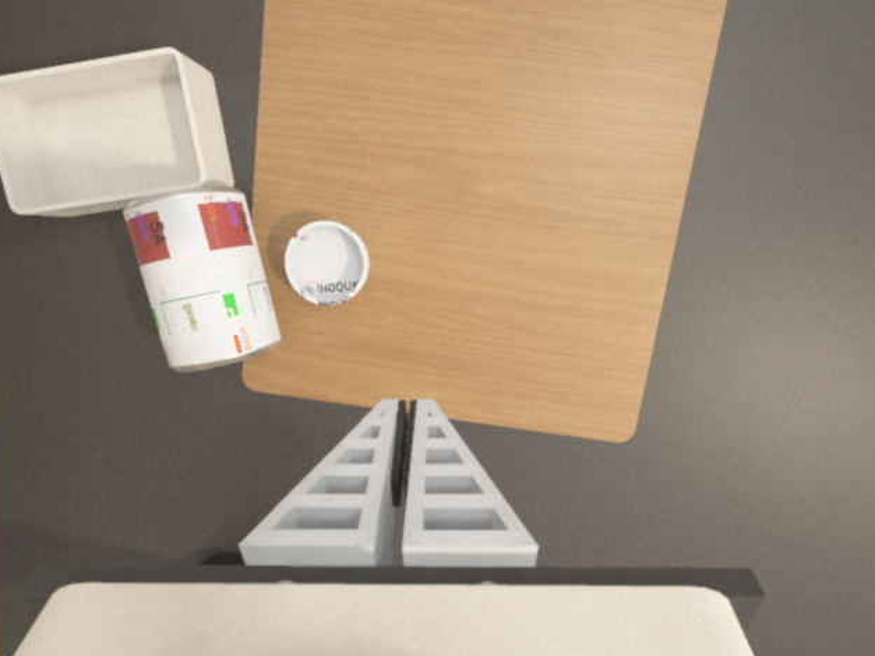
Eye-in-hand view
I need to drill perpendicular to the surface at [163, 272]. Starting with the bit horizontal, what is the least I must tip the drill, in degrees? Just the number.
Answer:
78
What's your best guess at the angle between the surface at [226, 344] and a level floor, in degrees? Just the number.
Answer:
28
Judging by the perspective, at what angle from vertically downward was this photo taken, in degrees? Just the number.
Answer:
10
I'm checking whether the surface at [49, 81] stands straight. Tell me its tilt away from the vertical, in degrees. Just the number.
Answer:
0
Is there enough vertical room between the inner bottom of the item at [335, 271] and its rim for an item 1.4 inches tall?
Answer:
No.
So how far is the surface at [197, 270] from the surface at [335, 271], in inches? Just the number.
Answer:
3.8
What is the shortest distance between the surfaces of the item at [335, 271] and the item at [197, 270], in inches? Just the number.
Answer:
0.6
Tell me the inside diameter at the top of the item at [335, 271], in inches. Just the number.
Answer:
2.1
